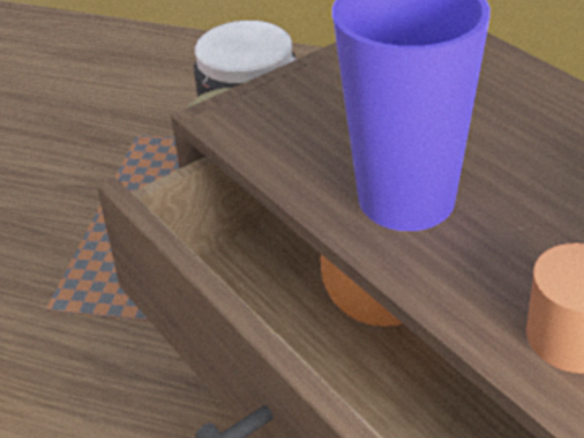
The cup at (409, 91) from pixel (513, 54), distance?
Just about 21.0 cm.

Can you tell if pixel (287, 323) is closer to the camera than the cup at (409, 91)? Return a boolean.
false

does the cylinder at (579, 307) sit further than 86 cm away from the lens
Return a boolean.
false

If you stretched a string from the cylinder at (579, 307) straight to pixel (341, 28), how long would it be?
That's roughly 15.5 cm.

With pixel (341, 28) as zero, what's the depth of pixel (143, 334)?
29.6 cm farther.

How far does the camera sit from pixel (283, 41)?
Estimated at 80.5 cm.

